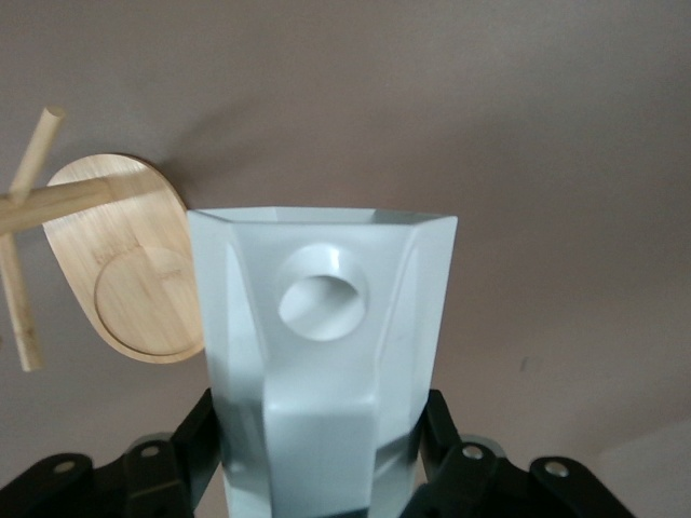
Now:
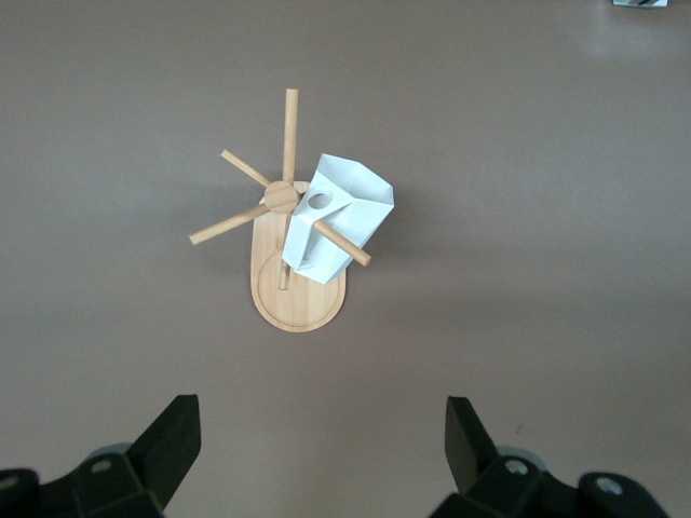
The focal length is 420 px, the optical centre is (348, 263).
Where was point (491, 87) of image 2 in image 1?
out of view
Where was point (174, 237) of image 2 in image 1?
out of view
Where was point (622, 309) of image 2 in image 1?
[619, 164]
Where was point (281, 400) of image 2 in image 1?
hidden
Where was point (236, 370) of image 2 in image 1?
[136, 428]
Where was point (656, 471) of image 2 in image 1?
out of view
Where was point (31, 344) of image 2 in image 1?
out of view
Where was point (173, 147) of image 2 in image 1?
out of view
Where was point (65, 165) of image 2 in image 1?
out of view
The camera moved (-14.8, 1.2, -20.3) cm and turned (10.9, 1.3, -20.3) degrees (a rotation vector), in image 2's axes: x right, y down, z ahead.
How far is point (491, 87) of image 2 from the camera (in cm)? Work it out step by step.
Match in image 1: out of view, so can't triangulate
Depth by eye ≈ 60.8 cm
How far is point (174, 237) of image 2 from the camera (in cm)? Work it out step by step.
Match in image 1: out of view, so can't triangulate
Depth by eye ≈ 60.6 cm
